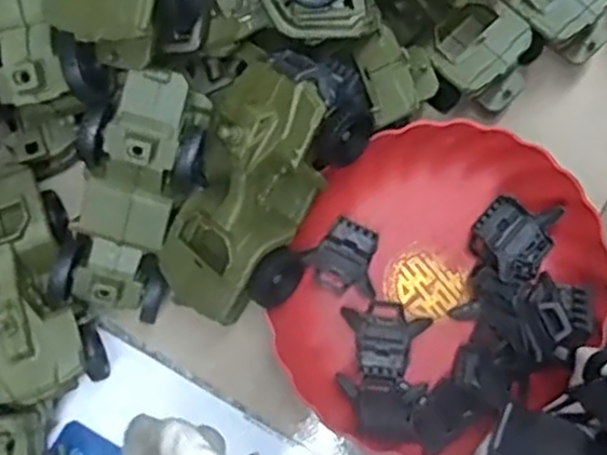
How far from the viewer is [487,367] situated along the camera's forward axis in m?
0.570

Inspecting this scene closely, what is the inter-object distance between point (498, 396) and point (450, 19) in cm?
28.8

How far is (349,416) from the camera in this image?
21.69 inches

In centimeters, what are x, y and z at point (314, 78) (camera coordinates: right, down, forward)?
(0.7, -9.4, 47.5)

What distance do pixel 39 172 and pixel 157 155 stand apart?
161 millimetres

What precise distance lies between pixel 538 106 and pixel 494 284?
0.166 meters

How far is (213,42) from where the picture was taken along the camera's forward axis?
54.9 cm

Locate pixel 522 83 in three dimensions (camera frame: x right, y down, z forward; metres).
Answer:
(0.179, -0.118, 0.613)

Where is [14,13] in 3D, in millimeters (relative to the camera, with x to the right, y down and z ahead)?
(-190, -140, 495)

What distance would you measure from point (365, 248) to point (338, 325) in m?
0.064

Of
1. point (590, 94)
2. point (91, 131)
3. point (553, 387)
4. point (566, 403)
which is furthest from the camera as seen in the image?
point (590, 94)

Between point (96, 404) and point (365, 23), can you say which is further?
point (96, 404)

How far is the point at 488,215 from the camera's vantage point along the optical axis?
0.570 m

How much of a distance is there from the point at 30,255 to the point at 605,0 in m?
0.482

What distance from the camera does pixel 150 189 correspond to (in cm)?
53.9

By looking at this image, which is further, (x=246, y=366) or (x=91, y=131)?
(x=246, y=366)

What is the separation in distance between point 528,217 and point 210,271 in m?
0.241

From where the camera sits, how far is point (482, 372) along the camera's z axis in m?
0.563

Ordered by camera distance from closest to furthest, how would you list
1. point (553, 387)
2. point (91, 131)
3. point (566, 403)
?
1. point (566, 403)
2. point (91, 131)
3. point (553, 387)

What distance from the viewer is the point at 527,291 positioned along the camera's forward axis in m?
0.557

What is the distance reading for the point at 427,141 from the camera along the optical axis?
22.81 inches

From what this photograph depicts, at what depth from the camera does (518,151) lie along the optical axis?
0.564 meters

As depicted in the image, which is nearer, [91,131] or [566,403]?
[566,403]
